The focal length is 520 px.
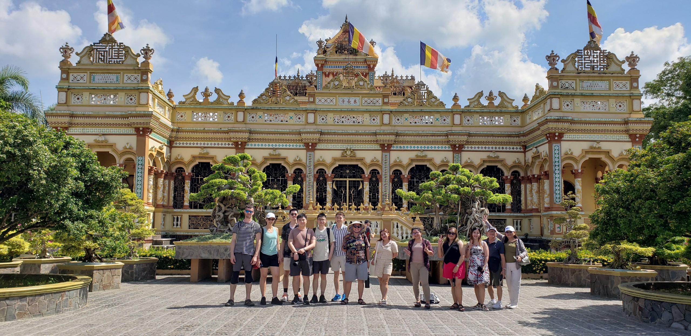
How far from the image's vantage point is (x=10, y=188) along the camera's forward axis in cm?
910

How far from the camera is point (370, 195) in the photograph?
22375mm

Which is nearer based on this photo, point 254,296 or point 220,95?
point 254,296

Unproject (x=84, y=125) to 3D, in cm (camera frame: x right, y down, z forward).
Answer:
(-1008, -163, 2005)

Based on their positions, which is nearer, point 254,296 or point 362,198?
point 254,296

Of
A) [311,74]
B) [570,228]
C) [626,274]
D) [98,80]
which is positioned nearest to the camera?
[626,274]

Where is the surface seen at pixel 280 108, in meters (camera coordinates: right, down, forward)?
(-2.81, -2.58, 22.41)

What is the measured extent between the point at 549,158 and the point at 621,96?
3868 mm

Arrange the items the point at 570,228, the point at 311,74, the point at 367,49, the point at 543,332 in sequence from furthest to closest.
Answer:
the point at 311,74
the point at 367,49
the point at 570,228
the point at 543,332

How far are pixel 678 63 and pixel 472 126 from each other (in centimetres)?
1273

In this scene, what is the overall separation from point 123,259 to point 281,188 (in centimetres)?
897

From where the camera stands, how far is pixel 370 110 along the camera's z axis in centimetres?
2248

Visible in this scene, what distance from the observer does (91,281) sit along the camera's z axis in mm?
10812

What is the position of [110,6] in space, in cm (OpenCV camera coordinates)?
(-939, -643, 2077)

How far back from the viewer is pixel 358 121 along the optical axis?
2258 centimetres

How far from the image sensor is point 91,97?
20.2 m

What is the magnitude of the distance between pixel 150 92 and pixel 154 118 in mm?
1051

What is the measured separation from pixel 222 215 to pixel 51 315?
6668 millimetres

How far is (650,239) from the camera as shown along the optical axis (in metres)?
9.12

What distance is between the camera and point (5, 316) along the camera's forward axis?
7969 millimetres

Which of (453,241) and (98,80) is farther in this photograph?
(98,80)

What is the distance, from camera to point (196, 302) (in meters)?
9.96

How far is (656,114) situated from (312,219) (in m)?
20.0
